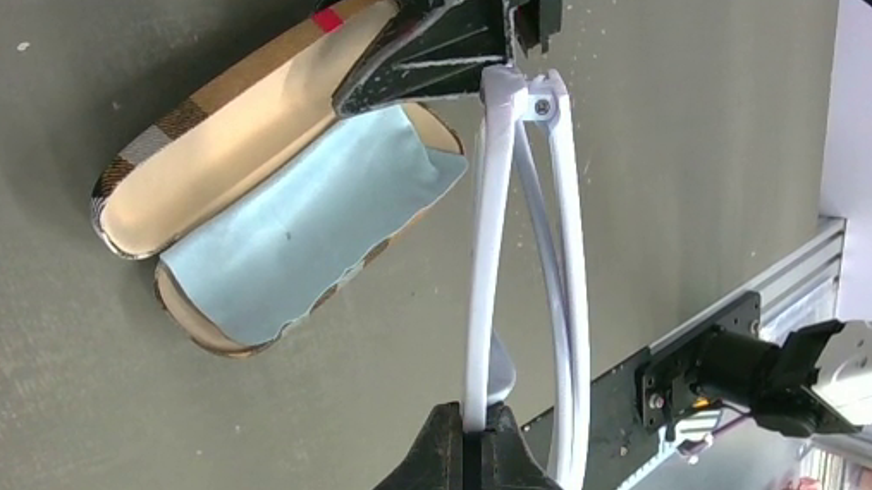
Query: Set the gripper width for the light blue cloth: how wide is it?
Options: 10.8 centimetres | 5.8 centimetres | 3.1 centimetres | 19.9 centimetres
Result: 5.8 centimetres
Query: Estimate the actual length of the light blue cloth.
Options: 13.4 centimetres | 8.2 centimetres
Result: 13.4 centimetres
